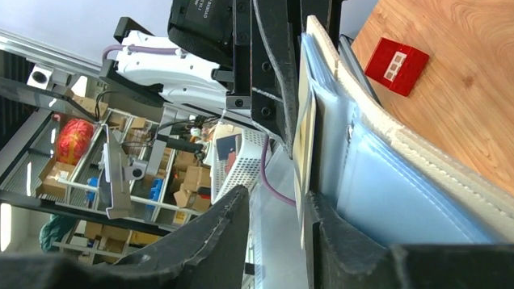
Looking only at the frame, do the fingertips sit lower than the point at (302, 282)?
no
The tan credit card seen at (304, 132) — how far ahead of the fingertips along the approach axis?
about 2.5 centimeters
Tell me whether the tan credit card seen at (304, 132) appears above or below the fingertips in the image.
above
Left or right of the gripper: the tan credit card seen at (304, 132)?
right
